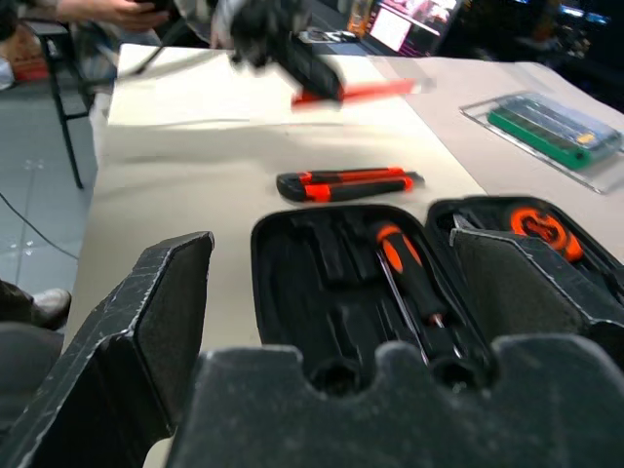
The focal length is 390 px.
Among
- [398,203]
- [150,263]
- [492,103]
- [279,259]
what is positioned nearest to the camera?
[150,263]

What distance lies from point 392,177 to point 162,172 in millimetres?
220

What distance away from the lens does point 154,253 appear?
74 millimetres

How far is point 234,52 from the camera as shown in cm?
30.2

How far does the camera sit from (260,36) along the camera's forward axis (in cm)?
27.9

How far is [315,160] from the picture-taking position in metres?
0.412

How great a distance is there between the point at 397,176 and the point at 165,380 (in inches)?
14.04

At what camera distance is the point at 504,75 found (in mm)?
707

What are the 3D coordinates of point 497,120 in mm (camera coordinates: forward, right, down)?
(525, 258, -152)

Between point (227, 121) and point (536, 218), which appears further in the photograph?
point (227, 121)

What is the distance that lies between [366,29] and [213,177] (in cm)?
92.8

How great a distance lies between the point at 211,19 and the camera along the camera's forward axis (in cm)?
29.4

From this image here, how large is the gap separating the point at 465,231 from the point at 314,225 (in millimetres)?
213

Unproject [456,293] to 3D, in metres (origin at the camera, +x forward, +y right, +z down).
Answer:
(0.265, 0.102, 0.042)

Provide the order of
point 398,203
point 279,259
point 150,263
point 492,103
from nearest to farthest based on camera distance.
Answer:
1. point 150,263
2. point 279,259
3. point 398,203
4. point 492,103

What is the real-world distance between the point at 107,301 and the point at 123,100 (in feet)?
1.492

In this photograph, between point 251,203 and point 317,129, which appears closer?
point 251,203

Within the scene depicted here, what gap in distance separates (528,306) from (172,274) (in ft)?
0.213

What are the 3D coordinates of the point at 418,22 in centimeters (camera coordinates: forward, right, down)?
(92.1, 26.4, -49.9)

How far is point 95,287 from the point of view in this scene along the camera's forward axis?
26.1 centimetres

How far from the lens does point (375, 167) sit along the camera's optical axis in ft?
1.374

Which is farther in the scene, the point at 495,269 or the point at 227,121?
the point at 227,121

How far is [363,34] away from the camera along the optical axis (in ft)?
3.604
